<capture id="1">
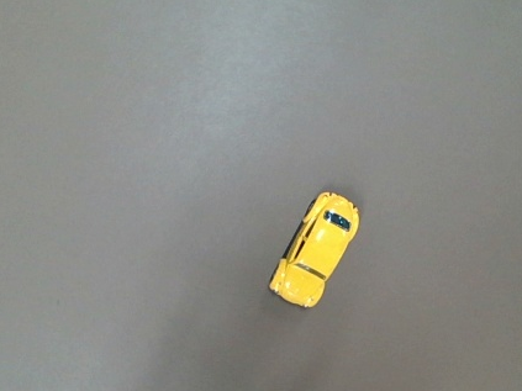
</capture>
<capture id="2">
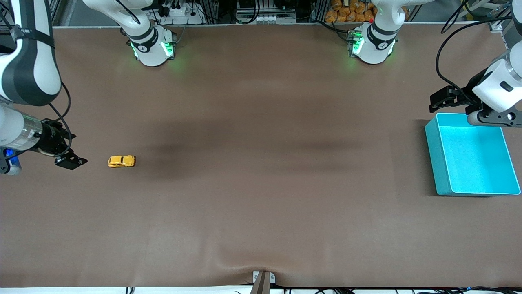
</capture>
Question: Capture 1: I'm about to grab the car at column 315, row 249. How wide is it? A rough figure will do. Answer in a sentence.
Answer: That'd be about 46 millimeters.

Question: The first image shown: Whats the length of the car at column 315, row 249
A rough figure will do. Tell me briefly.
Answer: 105 millimeters, roughly.

